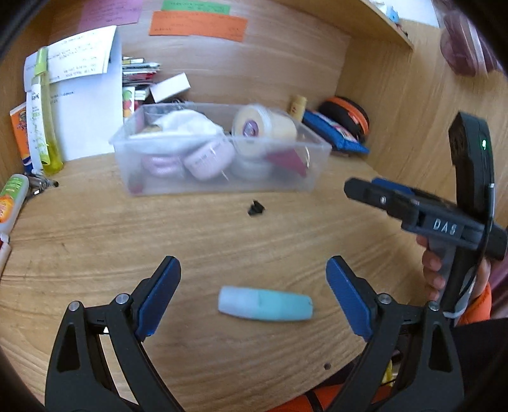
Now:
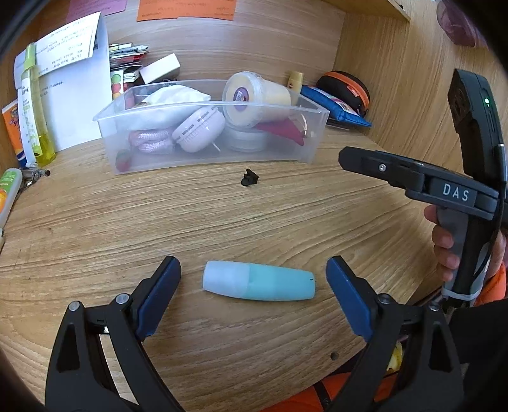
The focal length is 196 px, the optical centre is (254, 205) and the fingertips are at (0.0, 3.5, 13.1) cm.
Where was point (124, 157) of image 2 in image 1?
[136, 179]
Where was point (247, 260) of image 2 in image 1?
[255, 285]
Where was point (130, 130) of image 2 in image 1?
[143, 153]
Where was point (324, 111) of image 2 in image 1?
[326, 146]
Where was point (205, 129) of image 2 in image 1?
[217, 160]
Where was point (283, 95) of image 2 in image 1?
[289, 129]
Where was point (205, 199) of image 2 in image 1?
[215, 227]
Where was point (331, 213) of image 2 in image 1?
[328, 242]
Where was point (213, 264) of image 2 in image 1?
[227, 290]
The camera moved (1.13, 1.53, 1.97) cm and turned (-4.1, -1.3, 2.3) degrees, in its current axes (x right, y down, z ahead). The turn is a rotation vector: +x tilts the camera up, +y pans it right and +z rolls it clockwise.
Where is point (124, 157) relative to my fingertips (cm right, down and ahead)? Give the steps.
Same point in image 1: (136, 179)
Lens distortion: too large to triangulate
Estimated depth: about 17.0 cm
Right of the camera: about -13.9 cm
Down from the camera: about -5.2 cm
From the fingertips = (right, down, depth) - fingertips = (-13.9, -5.2, 17.0) - (0.0, 3.5, 13.1) = (-13.9, -8.7, 3.9) cm
Between the fingers? no
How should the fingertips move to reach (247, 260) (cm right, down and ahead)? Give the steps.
Same point in image 1: (255, 285)
Lens distortion: small
Without the rotation = (255, 285) rotated by (4.1, 1.3, -2.3) degrees = (262, 269)
Shift in x = 262 - 247 = 15 px
Pixels from centre = 262 - 254 = 8 px
Depth = (focal length * move right - pixels from centre * move ahead) / shift = (196 * 1.13 - 8 * 1.97) / 15 = (221.48 - 15.76) / 15 = 205.72 / 15 = 13.7 cm
Right of the camera = (x - centre x) * depth / focal length = (247 - 254) * 13.7 / 196 = -0.5 cm
Down from the camera = (y - centre y) * depth / focal length = (260 - 205) * 13.7 / 196 = 3.8 cm
From the fingertips = (right, down, depth) - fingertips = (-0.5, 3.8, 13.7) - (0.0, 3.5, 13.1) = (-0.5, 0.3, 0.6) cm
Between the fingers? maybe
